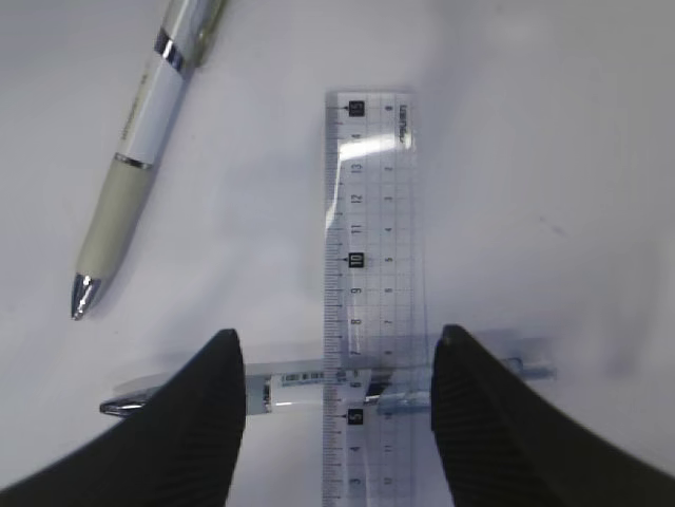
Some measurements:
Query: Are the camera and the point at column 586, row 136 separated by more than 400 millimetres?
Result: nope
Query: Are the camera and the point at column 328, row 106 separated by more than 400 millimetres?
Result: nope
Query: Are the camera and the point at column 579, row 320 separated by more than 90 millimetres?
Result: yep
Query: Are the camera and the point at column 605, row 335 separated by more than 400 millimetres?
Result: nope
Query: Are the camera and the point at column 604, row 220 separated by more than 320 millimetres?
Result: nope
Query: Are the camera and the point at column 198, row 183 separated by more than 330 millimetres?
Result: nope
